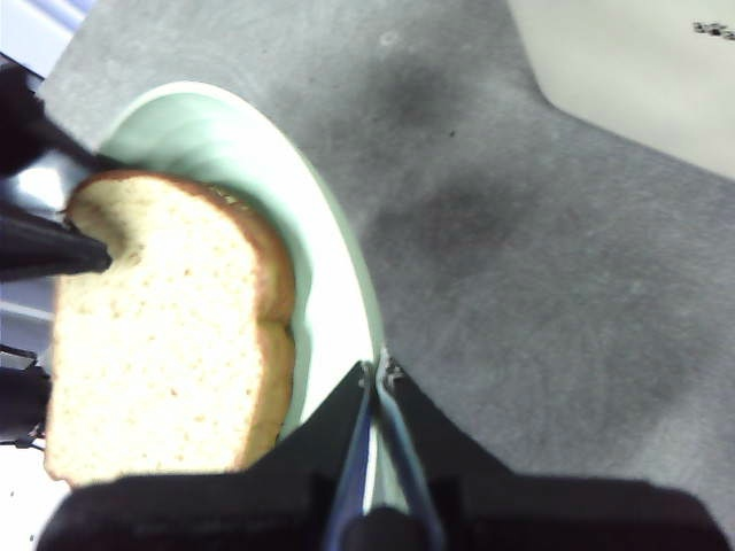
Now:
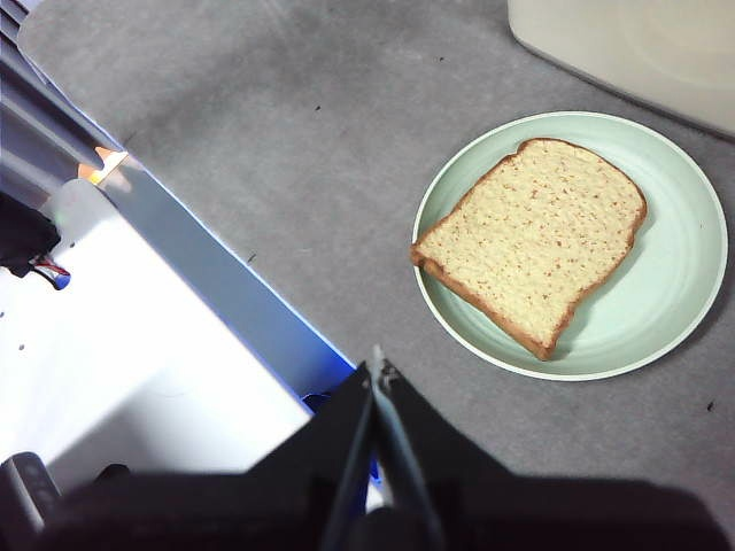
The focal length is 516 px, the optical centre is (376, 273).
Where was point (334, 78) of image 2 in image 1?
[323, 174]
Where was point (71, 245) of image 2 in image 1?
hidden
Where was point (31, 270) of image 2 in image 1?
[30, 446]
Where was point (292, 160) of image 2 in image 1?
hidden
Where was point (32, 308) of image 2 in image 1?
[36, 487]
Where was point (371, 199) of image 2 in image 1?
hidden
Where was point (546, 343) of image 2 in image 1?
out of view
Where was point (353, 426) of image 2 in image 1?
on the gripper
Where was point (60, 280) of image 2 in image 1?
hidden
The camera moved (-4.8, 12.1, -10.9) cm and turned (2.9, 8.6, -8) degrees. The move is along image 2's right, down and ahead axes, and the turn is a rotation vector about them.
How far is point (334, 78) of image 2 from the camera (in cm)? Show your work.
Match in image 1: (323, 174)
Lens distortion: small
Without the rotation = (323, 174) rotated by (-2.9, -8.6, 8) degrees = (257, 187)
Parallax in y = 187 − 78 = 109 px
Pixels from centre = 187 − 273 = -86 px
Depth = (focal length × move down − pixels from centre × move ahead) / parallax = (516 × 12.1 − (-86) × (-10.9)) / 109 = (6243.6 − 937.4) / 109 = 5306.2 / 109 = 48.7 cm
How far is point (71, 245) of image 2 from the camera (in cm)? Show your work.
Match in image 1: hidden, so can't triangulate
Estimated depth ≈ 50.1 cm
